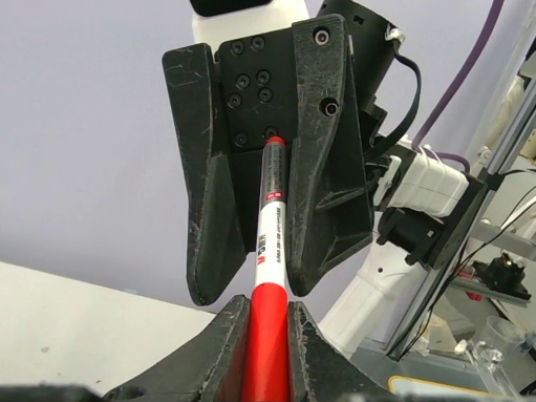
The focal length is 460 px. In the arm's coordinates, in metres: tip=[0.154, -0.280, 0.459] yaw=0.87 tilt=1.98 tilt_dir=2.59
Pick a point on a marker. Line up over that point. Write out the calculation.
Marker: at (266, 373)
Going straight down, the gripper lands at: (269, 309)
Error right in the image ≈ -0.001 m
Error up in the image ≈ -0.039 m
Image right, in the arm's axes = (cos(yaw), sin(yaw)) = (cos(0.87), sin(0.87)) = (0.645, 0.764)
Image up, in the arm's axes = (-sin(yaw), cos(yaw)) = (-0.764, 0.645)
Move = error right · image right + error up · image up = -0.001 · (0.645, 0.764) + (-0.039) · (-0.764, 0.645) = (0.029, -0.026) m
Goal = tip + move = (0.154, -0.280) + (0.029, -0.026) = (0.183, -0.306) m
Length of the move = √(0.029² + (-0.026)²) = 0.039 m
Lined up before moving (within 0.02 m)? 0.039 ≥ 0.02, so no
